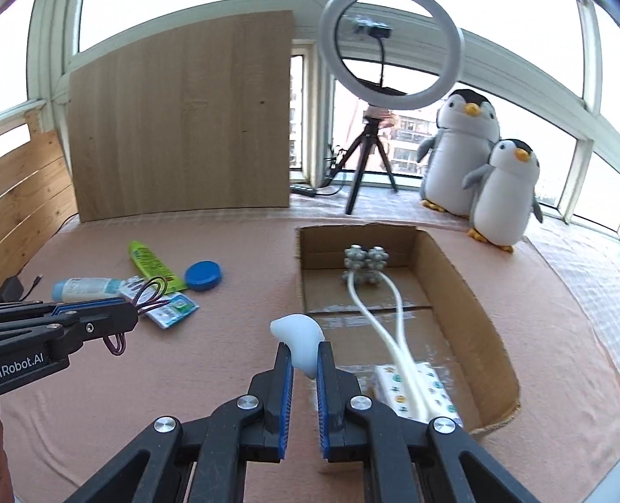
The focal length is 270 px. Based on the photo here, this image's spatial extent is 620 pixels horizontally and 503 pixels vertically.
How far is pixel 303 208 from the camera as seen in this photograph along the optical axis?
1.682 feet

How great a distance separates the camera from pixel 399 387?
177mm

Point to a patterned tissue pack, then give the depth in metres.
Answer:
(435, 388), 0.173 metres

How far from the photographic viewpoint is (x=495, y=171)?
38.4 centimetres

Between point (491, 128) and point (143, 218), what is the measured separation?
751 millimetres

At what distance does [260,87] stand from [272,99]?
0.035 metres

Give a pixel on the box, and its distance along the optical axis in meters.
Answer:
[469, 292], 0.238 meters

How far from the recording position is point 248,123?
0.447 meters

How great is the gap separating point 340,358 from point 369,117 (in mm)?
426

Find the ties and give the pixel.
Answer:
(150, 295)

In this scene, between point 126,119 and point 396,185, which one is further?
point 396,185

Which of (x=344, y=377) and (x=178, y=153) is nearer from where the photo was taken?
(x=344, y=377)

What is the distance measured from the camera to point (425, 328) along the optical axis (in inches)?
10.75

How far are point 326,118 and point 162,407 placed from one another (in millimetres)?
565

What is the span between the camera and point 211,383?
216mm

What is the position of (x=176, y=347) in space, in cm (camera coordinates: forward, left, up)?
(24.7, 14.2, -9.8)

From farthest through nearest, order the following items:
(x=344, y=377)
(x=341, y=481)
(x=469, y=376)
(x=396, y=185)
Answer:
(x=396, y=185) → (x=469, y=376) → (x=341, y=481) → (x=344, y=377)

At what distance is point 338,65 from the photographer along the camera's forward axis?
41.1 centimetres

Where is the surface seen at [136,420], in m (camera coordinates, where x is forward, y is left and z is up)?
(0.171, 0.159, -0.149)

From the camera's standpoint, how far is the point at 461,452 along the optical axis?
0.048 metres

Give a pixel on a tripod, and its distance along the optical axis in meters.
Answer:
(368, 132), 0.483 meters

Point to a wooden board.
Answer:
(180,118)
